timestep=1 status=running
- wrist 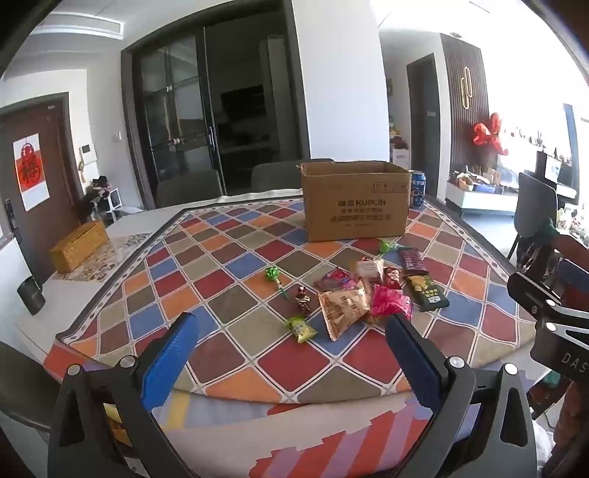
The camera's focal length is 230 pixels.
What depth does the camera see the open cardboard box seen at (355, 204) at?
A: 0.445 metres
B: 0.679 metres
A
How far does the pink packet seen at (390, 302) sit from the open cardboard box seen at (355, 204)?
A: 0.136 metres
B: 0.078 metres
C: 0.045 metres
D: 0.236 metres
D
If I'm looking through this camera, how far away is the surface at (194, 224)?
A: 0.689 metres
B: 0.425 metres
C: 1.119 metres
A
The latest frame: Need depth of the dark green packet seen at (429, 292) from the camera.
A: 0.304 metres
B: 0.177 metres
A
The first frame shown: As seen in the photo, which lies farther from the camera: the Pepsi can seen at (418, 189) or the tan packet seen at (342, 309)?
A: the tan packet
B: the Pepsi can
B
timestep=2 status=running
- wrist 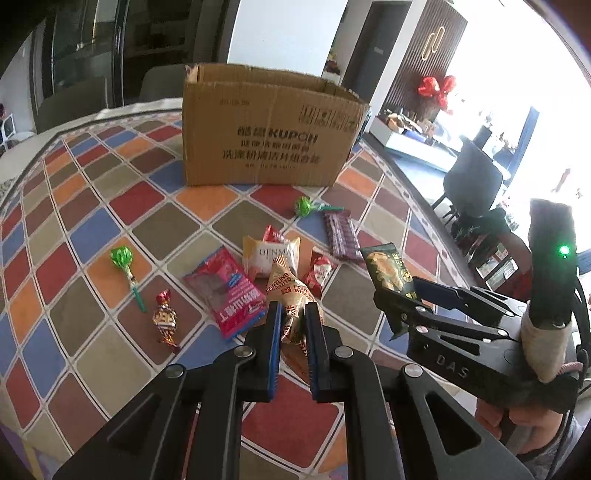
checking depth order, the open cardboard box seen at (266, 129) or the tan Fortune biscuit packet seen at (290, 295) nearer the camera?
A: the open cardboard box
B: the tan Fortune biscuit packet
B
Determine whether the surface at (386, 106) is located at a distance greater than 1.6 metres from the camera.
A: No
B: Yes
B
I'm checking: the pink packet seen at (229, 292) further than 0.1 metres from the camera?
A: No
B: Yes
B
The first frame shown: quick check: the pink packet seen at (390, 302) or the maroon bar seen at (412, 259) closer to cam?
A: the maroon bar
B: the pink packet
B
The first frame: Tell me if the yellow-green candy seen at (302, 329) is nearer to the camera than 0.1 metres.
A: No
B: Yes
A
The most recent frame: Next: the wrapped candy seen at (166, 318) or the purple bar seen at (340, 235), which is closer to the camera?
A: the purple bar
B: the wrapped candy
B
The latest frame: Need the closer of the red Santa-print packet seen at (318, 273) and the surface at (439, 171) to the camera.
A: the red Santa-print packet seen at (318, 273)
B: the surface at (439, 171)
A
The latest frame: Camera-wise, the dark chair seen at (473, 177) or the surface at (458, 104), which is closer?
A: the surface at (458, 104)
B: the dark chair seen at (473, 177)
B
